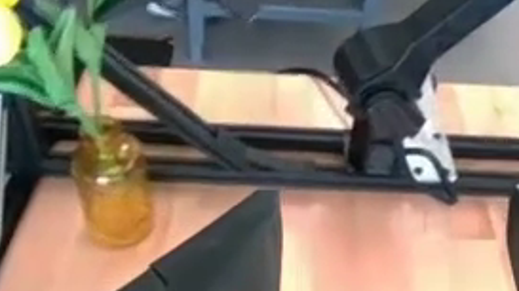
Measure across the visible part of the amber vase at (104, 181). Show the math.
Real span ~ 5.9 cm
Opposite edges: (79, 188), (147, 171)
Apparent span = sqrt((147 - 79)**2 + (188 - 171)**2) = 70 px
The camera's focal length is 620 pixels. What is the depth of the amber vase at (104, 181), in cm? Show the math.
Depth = focal length * real span / apparent span = 620 * 5.9 / 70 = 52.3 cm
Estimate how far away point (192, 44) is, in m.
2.027
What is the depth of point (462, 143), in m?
0.705
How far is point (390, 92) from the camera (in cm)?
59.1
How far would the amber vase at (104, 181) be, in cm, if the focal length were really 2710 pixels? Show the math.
Depth = focal length * real span / apparent span = 2710 * 5.9 / 70 = 228.4 cm
